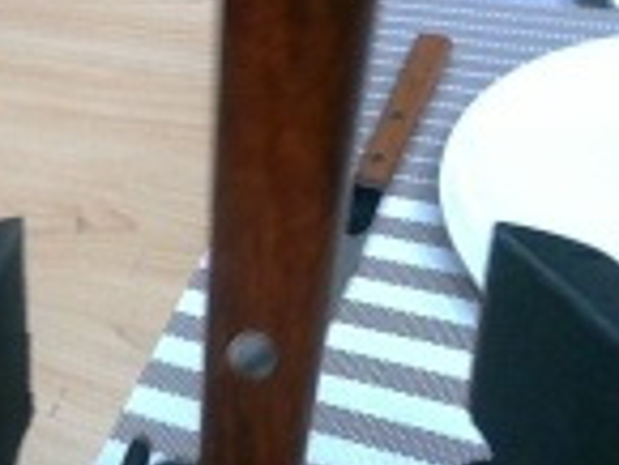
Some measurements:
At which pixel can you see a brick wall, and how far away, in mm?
I can't answer that: there isn't a brick wall in the photo.
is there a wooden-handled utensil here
Yes
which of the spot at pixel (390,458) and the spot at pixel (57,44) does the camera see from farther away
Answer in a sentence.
Out of the spot at pixel (390,458) and the spot at pixel (57,44), the one further from the camera is the spot at pixel (57,44).
